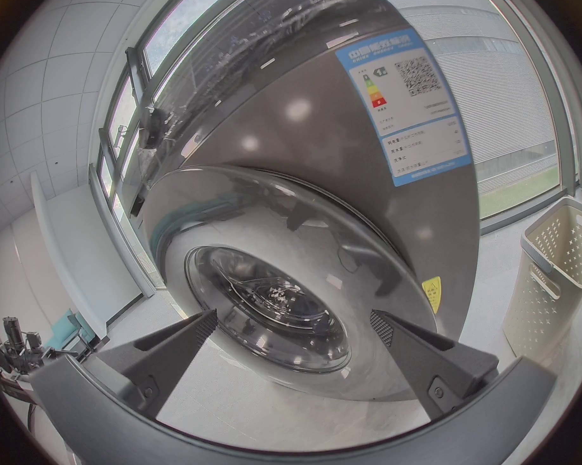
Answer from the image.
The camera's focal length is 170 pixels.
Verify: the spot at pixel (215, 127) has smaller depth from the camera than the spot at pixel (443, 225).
No.
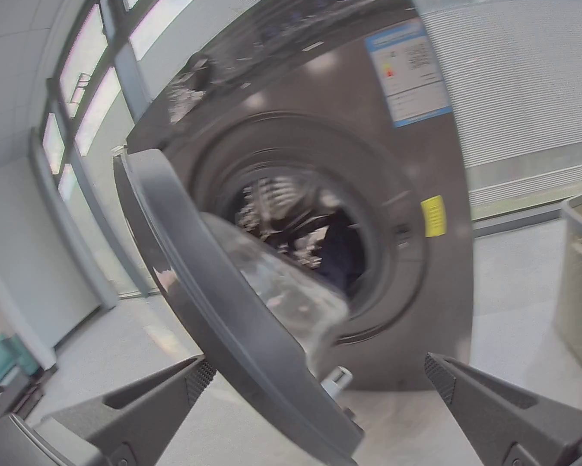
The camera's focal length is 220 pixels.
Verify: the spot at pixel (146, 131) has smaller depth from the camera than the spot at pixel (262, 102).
No.
